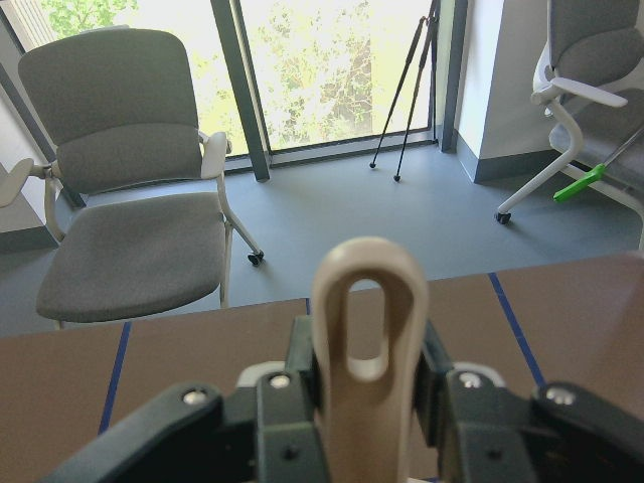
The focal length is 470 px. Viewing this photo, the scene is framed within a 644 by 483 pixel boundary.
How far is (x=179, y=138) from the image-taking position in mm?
1261

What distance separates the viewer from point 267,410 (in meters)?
0.098

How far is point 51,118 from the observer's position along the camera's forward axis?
3.942 ft

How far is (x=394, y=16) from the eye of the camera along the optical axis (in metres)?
1.933

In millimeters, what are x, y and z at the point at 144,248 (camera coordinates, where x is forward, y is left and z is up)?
(1246, 487, -21)

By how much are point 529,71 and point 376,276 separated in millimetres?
1855

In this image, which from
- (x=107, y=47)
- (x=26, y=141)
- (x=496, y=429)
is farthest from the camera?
(x=26, y=141)

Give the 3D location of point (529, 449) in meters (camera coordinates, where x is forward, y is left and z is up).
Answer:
(0.103, -0.045, -0.046)

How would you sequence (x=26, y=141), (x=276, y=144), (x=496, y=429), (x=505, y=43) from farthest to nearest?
(x=276, y=144)
(x=26, y=141)
(x=505, y=43)
(x=496, y=429)

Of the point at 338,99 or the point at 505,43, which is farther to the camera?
the point at 338,99

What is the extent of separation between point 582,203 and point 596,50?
69.0cm

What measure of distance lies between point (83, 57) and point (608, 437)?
4.287 ft

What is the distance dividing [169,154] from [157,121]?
0.301 feet

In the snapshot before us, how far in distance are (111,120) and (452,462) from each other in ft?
4.339

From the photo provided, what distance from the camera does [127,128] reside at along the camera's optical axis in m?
1.242

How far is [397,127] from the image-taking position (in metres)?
2.305

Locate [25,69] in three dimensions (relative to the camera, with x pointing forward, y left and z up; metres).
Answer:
(1.128, 0.733, 0.415)

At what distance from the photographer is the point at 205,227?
1.287 m

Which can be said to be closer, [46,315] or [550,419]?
[550,419]

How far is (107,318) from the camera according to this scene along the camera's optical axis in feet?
3.647

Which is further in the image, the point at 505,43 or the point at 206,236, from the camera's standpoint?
the point at 505,43

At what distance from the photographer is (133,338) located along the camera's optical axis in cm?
59.5

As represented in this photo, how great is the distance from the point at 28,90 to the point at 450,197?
156.4 centimetres
